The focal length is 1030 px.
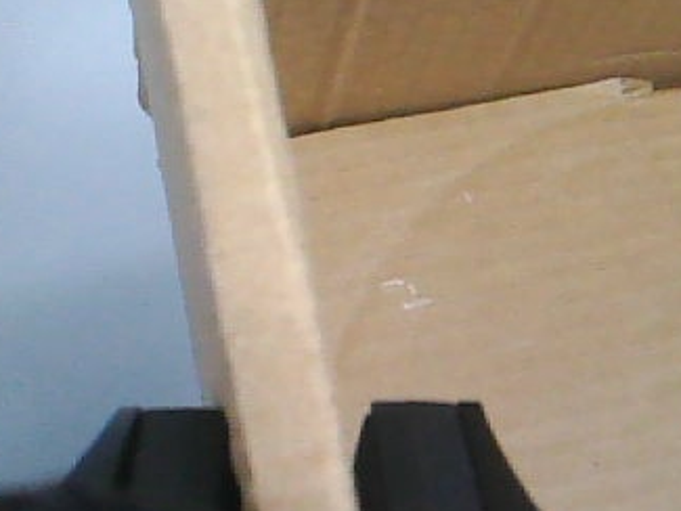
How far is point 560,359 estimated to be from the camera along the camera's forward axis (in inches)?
12.36

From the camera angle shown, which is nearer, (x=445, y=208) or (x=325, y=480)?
(x=325, y=480)

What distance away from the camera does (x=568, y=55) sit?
0.32 meters

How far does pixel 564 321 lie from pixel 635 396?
0.095 feet

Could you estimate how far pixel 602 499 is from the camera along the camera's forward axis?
0.976ft

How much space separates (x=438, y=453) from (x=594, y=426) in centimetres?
21.7

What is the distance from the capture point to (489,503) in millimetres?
96

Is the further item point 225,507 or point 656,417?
point 656,417

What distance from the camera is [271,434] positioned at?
94 millimetres

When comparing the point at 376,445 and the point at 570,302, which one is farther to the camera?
the point at 570,302

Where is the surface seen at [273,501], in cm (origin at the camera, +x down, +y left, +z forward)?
(2.1, 0.6, 9.2)

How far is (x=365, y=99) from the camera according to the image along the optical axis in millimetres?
322

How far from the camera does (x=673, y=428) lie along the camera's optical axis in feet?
1.02

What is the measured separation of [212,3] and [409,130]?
23.4cm

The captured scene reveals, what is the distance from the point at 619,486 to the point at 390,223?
3.92 inches

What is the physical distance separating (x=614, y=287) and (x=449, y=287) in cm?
5.0

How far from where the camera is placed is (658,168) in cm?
34.2

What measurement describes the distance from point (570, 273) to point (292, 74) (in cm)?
10.5

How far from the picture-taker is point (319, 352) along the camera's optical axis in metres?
0.10

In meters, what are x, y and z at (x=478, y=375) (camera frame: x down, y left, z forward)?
(0.035, -0.040, 0.306)

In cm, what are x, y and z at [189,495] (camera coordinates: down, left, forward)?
(2.2, 1.4, 9.7)
